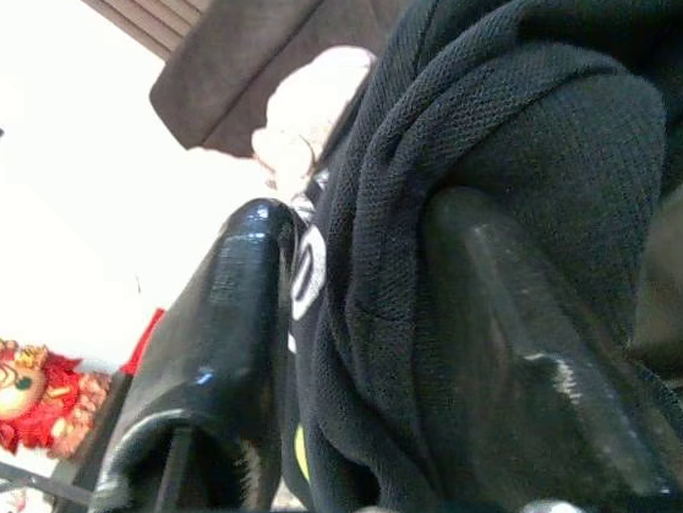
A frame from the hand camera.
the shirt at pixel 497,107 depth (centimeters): 8.5
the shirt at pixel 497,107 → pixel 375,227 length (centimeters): 3.0
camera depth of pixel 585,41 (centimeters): 9.4
